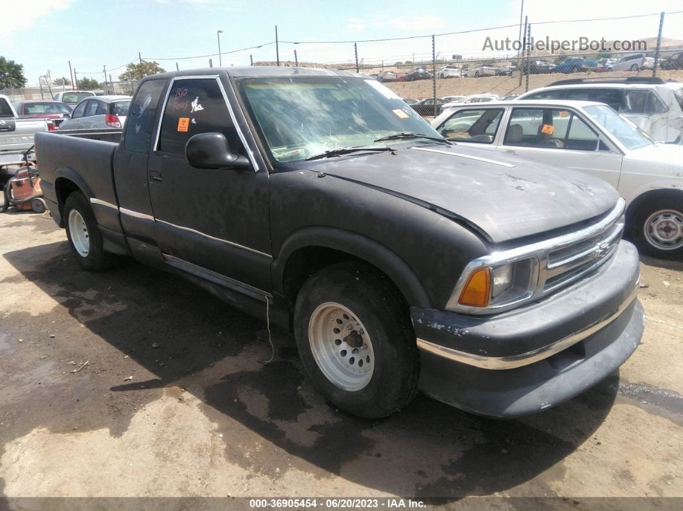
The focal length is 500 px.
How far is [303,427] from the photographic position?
2859 millimetres

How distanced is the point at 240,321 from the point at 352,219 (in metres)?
2.06

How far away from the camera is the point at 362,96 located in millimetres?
3744

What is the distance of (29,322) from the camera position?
14.2 feet

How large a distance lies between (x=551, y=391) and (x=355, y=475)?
3.36 ft

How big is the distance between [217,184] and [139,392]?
1434 millimetres

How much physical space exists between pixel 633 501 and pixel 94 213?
477 centimetres

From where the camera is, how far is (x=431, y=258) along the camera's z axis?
2270 mm

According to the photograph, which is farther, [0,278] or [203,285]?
[0,278]

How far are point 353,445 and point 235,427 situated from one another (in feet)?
2.27

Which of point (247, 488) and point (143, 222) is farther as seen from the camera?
point (143, 222)

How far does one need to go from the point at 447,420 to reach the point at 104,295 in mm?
3515

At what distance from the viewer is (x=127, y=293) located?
486cm

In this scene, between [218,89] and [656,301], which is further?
[656,301]

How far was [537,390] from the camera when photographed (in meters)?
2.31

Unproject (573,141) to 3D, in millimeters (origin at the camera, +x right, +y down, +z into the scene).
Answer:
(2800, -1375, 6078)

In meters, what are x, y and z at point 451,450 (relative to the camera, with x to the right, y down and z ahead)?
(0.58, 1.03, 2.67)

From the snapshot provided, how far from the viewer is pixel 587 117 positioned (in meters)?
5.89

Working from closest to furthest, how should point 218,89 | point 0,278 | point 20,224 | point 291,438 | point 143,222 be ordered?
point 291,438 < point 218,89 < point 143,222 < point 0,278 < point 20,224

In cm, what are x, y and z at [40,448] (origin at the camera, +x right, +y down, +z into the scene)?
(-165, 106, 276)

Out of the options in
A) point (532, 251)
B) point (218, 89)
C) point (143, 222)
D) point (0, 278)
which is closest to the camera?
point (532, 251)

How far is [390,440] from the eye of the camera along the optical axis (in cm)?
275

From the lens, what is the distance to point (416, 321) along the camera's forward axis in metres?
2.33
